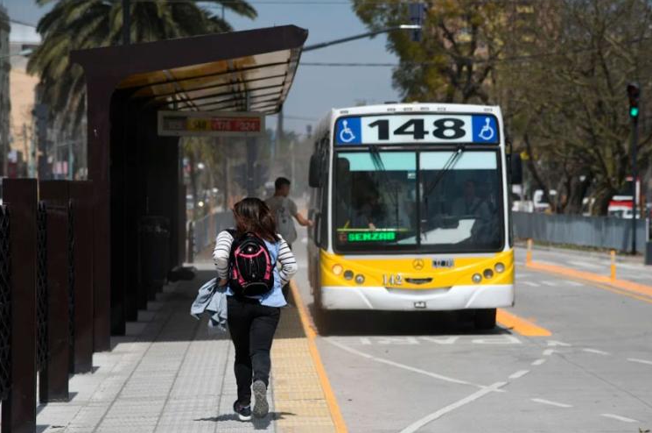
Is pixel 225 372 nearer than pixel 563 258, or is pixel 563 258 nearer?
pixel 225 372

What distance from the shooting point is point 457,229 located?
18222 millimetres

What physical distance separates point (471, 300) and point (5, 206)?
31.1 ft

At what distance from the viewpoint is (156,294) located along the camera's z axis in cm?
2477

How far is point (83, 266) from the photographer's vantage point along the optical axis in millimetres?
13263

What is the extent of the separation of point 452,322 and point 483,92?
4800cm

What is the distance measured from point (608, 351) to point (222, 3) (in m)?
20.5

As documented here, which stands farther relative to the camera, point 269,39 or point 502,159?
point 502,159

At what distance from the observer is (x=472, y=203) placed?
18379 millimetres

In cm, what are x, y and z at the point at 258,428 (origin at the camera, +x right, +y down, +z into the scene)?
(-52, 162, 1029)

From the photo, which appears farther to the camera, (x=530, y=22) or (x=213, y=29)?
(x=530, y=22)

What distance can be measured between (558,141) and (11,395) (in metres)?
46.7

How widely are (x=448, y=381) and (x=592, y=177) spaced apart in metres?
48.4

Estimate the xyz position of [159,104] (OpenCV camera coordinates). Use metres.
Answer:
(-2.83, -1.90, 22.98)

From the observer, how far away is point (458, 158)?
60.6 feet

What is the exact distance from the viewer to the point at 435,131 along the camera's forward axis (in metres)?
18.5

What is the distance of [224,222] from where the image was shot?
2152 inches

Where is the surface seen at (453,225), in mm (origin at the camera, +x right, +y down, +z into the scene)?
(1737, 125, 18239)

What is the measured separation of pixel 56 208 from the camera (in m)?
11.6

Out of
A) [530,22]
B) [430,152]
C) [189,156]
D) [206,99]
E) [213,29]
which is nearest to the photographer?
[430,152]

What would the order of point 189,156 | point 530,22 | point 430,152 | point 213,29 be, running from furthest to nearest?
point 530,22 → point 189,156 → point 213,29 → point 430,152

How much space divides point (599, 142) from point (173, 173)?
2933cm

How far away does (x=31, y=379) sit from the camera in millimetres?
9616
